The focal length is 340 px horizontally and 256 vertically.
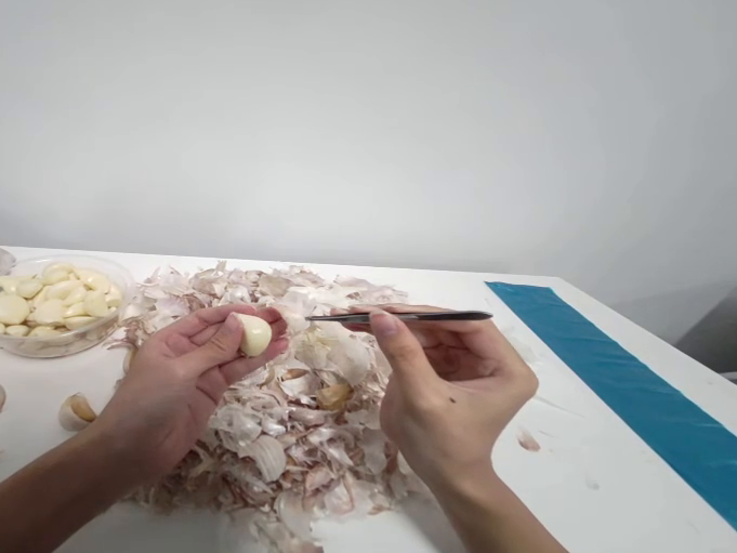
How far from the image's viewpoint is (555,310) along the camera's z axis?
63.7 centimetres

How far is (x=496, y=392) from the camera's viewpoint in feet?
0.647

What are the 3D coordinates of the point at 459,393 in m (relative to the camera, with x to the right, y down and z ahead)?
(0.037, 0.071, 0.195)

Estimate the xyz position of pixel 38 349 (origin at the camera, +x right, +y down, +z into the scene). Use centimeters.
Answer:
(-26.4, 8.6, 21.8)

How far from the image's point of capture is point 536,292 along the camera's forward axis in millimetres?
665

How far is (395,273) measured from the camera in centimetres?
56.9

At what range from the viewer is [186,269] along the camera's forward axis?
1.332ft

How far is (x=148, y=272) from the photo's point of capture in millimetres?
363

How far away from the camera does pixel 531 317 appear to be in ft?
1.955

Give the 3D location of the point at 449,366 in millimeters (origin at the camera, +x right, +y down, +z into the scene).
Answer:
(38, 64, 224)

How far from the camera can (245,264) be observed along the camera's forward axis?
0.458 metres

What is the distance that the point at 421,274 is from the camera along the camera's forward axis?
59.4 cm
